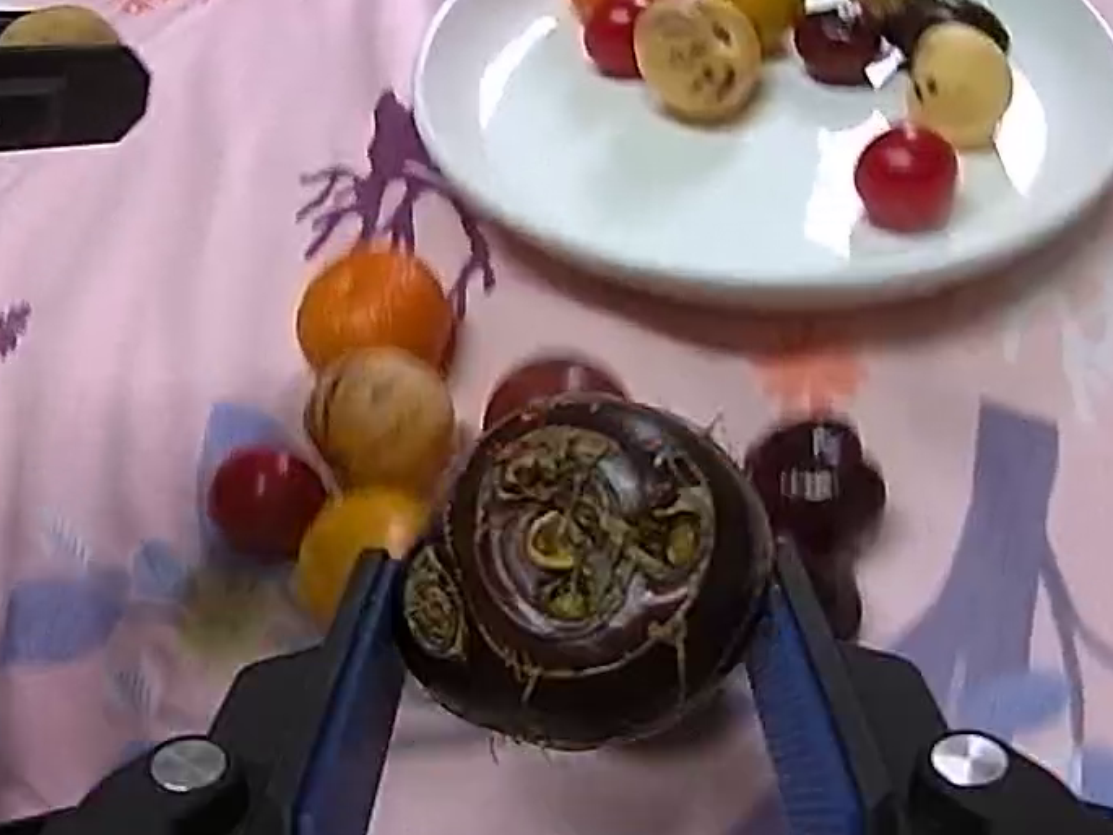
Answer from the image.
Input: Does a 60 millimeters opening suffice to grasp the dark round fruit across its width? Reply YES or NO.
Output: YES
Input: Checking: how far is the dark round fruit from my camera right now? Reply in plain English.
Output: Its depth is about 103 millimeters.
